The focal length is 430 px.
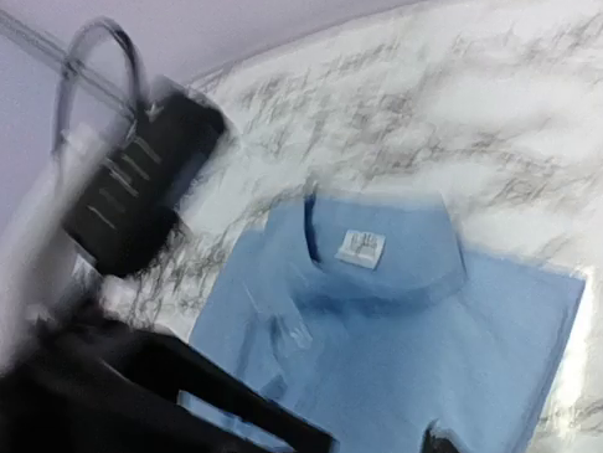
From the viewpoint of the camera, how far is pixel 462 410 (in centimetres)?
22.6

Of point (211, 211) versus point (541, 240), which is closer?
point (541, 240)

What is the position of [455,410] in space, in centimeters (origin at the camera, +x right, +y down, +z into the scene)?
(9.2, 10.9, 22.8)

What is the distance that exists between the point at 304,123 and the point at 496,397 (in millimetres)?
327

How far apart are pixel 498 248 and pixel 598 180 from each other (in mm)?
85

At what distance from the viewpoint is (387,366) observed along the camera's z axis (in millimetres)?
266

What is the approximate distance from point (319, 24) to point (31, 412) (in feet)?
1.701

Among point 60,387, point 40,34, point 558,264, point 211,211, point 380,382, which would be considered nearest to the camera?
point 60,387

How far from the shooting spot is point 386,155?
1.163 feet

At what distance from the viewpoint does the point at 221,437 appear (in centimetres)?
10.4

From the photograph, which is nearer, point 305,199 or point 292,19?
point 305,199

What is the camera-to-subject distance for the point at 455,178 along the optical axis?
30.4 cm

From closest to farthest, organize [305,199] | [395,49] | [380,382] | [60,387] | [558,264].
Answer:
[60,387]
[558,264]
[380,382]
[305,199]
[395,49]

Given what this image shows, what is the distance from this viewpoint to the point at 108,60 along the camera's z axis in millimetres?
671

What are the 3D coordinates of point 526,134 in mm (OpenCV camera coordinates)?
(165, -70, 281)

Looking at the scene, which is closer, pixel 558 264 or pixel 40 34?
pixel 558 264

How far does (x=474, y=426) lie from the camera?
0.218 m

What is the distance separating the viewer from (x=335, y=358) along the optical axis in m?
0.293

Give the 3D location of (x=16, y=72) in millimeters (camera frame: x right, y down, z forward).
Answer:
(-550, -302, 666)

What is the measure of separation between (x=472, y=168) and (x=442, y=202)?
35mm

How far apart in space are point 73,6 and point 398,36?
503 millimetres

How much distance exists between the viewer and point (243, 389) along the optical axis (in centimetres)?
15.3

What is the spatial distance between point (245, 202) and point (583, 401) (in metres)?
0.359
